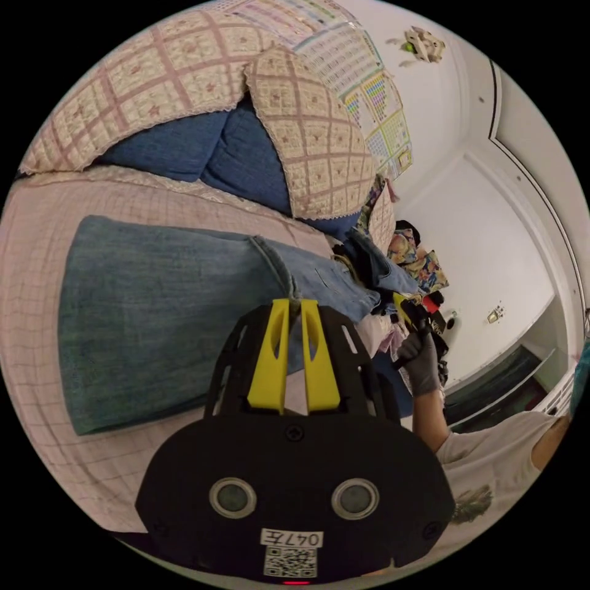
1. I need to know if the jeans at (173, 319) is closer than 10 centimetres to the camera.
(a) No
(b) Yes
(a)
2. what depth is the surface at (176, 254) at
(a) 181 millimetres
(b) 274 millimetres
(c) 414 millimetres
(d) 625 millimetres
(b)
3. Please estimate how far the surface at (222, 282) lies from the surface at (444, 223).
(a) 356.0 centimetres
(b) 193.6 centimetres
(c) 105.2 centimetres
(a)
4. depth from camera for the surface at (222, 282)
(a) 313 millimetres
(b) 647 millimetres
(a)
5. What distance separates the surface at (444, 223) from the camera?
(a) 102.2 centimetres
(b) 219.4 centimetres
(b)
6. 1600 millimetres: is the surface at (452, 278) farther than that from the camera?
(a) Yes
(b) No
(a)
